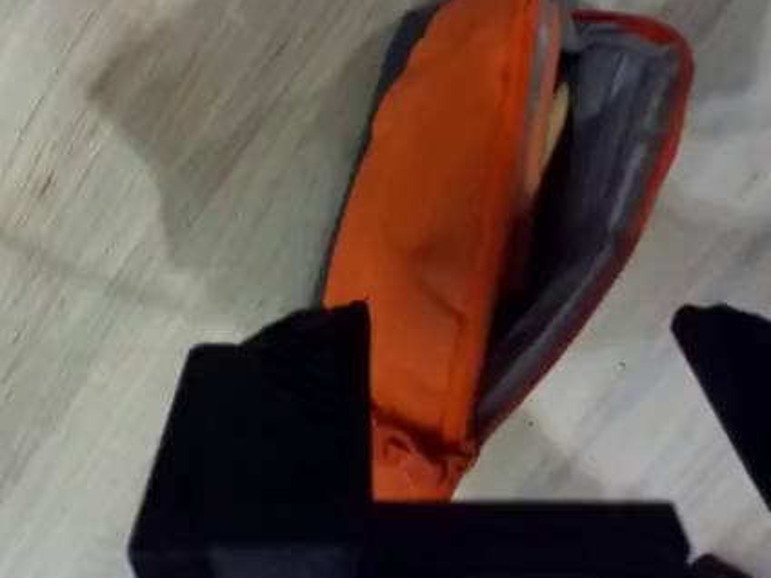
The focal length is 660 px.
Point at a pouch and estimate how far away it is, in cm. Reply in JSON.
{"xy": [490, 229], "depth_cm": 19.9}
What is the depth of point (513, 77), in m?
0.188
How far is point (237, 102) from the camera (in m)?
0.263
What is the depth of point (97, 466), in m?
0.308
